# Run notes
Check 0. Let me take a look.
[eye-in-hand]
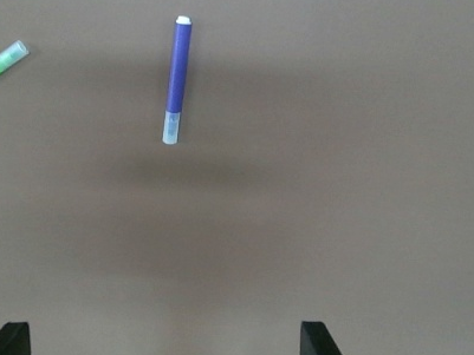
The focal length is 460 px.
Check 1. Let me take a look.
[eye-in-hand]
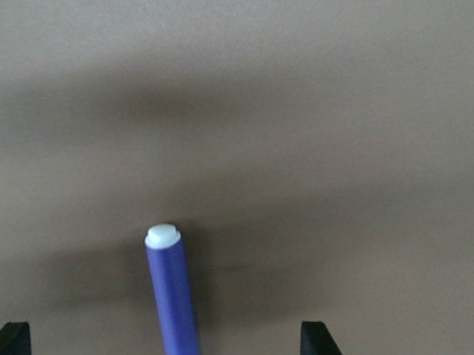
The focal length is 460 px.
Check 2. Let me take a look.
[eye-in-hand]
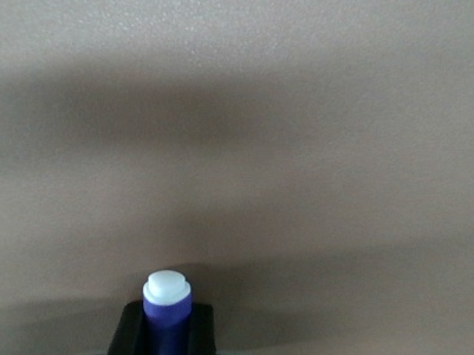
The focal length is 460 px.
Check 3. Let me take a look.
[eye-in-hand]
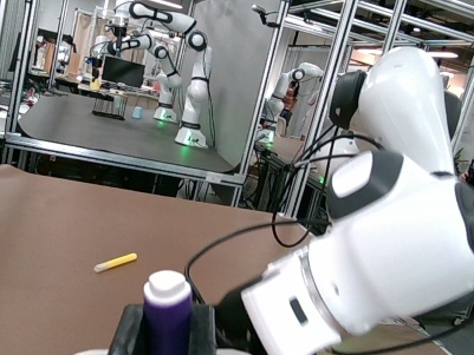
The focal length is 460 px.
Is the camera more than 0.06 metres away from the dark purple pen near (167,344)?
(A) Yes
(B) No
A
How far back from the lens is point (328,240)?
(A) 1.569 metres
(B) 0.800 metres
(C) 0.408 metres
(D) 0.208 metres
C
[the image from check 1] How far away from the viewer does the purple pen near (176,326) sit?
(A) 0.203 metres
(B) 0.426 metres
A
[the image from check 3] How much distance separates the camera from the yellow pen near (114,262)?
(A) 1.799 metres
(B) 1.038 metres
B
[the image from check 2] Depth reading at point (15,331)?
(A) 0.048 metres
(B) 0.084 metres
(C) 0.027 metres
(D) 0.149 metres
D
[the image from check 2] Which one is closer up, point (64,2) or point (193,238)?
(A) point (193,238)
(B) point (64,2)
B
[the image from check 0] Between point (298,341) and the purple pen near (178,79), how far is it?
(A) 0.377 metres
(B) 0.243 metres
A
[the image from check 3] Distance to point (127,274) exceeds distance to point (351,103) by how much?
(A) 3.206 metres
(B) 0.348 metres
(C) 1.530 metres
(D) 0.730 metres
B
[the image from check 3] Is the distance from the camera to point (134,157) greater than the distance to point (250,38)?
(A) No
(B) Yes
A
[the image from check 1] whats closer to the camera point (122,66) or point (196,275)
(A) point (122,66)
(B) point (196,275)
A
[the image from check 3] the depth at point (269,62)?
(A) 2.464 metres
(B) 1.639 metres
A
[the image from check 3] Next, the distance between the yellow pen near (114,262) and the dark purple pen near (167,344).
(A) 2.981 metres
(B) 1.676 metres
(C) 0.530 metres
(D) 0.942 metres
D
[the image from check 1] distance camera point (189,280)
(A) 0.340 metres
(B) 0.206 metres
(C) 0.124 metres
B
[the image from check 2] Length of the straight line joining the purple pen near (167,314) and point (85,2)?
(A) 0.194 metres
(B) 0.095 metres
B
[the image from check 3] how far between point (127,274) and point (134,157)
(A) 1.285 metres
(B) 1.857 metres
A
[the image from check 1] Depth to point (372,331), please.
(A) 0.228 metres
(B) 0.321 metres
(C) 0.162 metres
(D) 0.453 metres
A
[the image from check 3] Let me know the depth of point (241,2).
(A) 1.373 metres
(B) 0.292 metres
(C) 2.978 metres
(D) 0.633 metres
C
